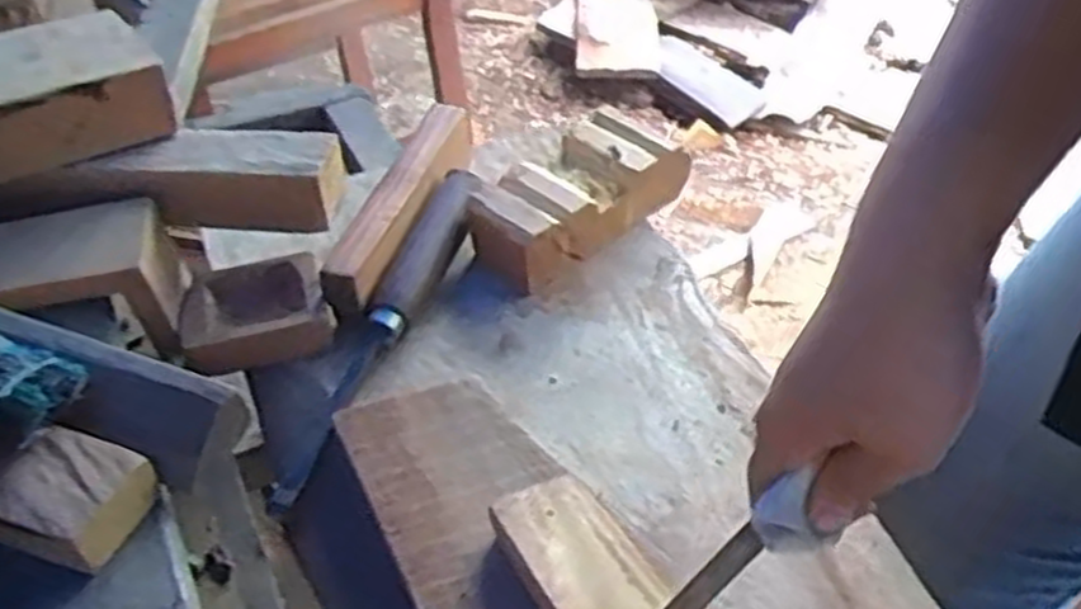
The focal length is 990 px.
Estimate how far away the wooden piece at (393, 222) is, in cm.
62.8
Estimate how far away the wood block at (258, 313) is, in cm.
59.0
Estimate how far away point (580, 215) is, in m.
0.62
